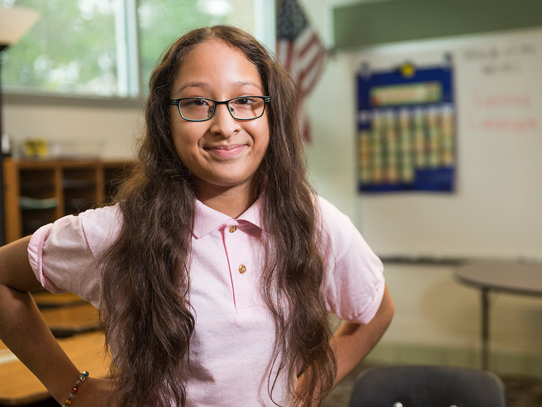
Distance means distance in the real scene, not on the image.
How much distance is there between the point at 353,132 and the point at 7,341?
379 centimetres

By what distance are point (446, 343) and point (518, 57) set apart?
6.46 ft

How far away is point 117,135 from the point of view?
14.4 feet

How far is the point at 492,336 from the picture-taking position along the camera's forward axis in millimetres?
4302

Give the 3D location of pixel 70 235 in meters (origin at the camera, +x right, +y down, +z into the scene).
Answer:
(-0.32, 0.05, 1.04)

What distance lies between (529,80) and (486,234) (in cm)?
104

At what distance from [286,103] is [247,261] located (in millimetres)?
272

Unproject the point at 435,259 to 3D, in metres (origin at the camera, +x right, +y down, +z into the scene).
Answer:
(1.15, 0.39, 4.52)

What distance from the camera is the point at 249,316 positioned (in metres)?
1.02

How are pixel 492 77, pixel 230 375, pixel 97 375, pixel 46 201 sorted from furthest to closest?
pixel 492 77 > pixel 46 201 > pixel 97 375 > pixel 230 375

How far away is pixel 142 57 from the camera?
4594mm

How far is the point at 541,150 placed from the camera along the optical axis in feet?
13.6

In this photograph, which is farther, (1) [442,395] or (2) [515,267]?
(2) [515,267]

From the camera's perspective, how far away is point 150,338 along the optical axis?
39.7 inches

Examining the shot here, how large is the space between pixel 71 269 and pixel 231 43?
0.44 m

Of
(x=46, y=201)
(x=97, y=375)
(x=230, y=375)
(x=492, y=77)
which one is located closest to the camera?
(x=230, y=375)

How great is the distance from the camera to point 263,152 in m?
1.07

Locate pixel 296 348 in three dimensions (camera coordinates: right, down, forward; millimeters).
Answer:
(42, 238, 1070)

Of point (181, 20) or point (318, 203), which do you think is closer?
point (318, 203)

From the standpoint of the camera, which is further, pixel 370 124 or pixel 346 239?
pixel 370 124

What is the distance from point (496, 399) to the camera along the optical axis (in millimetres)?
1597

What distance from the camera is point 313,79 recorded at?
4389 millimetres

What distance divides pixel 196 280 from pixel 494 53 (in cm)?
373
